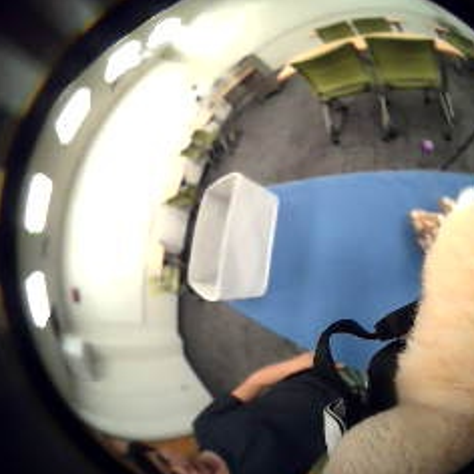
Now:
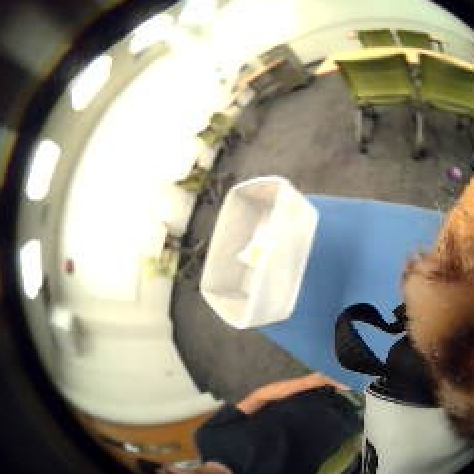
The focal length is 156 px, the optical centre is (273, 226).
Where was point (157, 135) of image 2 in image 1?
[144, 158]
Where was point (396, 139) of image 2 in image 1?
[366, 125]
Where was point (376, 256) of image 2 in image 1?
[330, 224]
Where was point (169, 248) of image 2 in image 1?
[169, 264]
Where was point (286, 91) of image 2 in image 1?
[260, 99]
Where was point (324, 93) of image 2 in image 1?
[295, 95]
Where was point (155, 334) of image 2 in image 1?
[166, 351]
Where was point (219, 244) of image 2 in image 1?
[201, 239]
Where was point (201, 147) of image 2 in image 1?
[187, 164]
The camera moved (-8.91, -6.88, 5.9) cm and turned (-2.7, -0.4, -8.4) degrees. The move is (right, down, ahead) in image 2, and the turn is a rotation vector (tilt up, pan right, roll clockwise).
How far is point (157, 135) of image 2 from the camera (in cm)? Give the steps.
Same point in image 1: (144, 158)
Lens distortion: too large to triangulate
Estimated depth ~ 175.4 cm
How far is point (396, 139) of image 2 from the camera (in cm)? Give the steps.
Same point in image 1: (366, 125)
Lens distortion: too large to triangulate
Estimated depth ~ 95.0 cm
